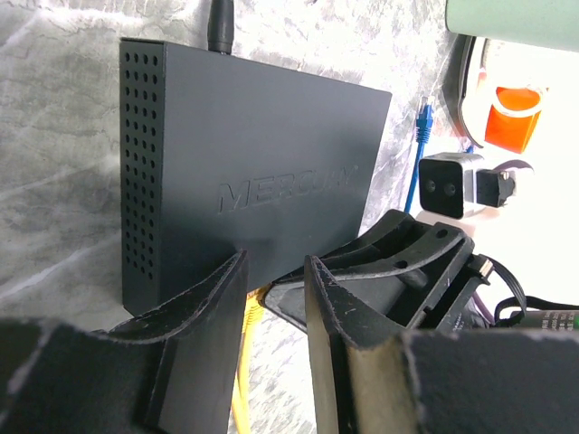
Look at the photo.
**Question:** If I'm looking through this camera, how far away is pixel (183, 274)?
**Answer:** 12.7 cm

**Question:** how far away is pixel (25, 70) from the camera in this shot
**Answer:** 9.3 cm

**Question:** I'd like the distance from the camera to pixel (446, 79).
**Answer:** 37.0 cm

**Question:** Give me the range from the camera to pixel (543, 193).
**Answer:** 63.3 cm

